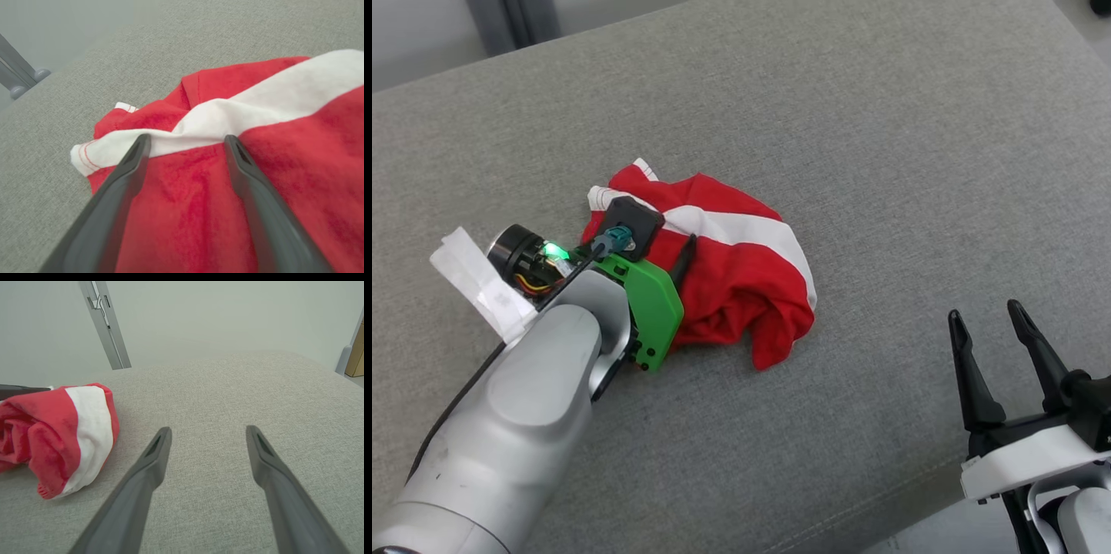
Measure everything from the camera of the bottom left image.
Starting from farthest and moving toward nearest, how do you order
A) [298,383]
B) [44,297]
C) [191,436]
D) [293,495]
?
[44,297] > [298,383] > [191,436] > [293,495]

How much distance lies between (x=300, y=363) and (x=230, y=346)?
40.0 cm

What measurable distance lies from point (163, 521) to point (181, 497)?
0.025m

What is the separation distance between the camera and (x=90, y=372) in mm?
764

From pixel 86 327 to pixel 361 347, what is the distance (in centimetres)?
135.7

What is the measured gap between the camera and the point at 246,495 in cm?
17.1

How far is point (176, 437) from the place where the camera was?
0.777 ft

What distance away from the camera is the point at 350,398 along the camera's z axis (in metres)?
0.260

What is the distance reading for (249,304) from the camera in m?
0.644

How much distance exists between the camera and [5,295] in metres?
0.587

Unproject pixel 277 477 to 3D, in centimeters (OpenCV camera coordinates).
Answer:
(3.8, 2.4, 7.0)

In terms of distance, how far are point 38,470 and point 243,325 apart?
746 mm

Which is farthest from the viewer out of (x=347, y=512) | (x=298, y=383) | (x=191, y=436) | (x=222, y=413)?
(x=298, y=383)

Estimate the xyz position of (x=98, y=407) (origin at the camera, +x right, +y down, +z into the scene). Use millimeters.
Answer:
(-86, -10, 204)

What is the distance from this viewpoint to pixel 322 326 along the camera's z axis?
699mm

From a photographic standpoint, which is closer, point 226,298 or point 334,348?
point 226,298

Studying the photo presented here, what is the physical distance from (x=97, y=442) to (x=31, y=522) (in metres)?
0.095

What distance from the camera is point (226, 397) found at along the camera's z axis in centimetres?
29.4

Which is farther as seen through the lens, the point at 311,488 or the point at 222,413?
the point at 222,413

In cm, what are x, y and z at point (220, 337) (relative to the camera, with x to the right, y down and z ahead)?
(14.9, -30.8, 71.0)

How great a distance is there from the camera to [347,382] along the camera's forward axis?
297 millimetres

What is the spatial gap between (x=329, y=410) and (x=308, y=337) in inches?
26.09

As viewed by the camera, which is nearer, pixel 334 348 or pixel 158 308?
pixel 158 308
